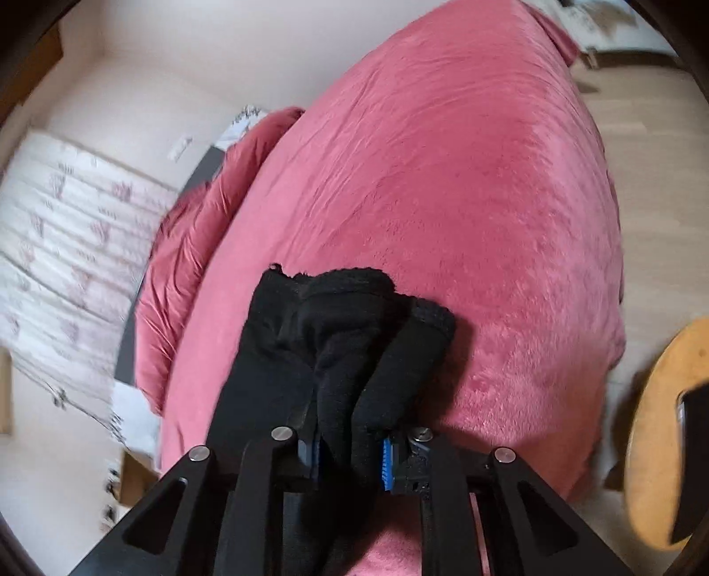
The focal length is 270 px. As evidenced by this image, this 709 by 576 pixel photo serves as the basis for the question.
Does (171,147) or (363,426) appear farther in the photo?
(171,147)

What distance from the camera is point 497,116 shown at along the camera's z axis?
13.6 centimetres

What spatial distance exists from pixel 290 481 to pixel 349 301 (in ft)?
0.22

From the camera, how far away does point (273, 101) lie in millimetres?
1701

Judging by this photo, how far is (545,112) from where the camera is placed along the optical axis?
0.365 ft

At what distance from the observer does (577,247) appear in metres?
0.08

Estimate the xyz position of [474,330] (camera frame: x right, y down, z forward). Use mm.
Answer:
(52, 9, 108)

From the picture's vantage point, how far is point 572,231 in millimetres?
88

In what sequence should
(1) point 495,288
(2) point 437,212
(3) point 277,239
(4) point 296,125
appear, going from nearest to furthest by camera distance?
(1) point 495,288 < (2) point 437,212 < (3) point 277,239 < (4) point 296,125

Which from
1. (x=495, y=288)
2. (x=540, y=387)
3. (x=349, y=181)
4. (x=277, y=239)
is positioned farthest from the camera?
(x=277, y=239)

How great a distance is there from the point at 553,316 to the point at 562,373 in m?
0.02

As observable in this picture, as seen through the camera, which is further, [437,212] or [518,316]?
[437,212]

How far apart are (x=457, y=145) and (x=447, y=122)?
37 mm

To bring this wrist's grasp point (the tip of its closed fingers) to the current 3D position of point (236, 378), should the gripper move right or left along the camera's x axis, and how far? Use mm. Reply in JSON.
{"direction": "left", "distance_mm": 88}

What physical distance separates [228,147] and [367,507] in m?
2.18

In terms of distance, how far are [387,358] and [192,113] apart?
2655mm

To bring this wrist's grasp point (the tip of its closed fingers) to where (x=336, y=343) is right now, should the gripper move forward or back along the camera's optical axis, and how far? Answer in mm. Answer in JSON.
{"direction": "back", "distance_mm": 27}

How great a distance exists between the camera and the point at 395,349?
9.8 cm

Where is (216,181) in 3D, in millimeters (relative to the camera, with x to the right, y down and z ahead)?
(-664, -615, 1100)

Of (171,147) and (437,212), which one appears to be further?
(171,147)

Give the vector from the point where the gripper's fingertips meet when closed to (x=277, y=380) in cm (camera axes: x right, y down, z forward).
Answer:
(-4.9, 0.9, 3.4)

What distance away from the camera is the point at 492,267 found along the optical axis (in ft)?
0.37

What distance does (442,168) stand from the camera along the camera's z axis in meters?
0.15

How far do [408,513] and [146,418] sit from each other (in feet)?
7.52

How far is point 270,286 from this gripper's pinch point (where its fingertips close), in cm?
8.8

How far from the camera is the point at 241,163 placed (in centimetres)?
107.9

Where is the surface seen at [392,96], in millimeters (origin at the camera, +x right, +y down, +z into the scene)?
(49, -269, 266)
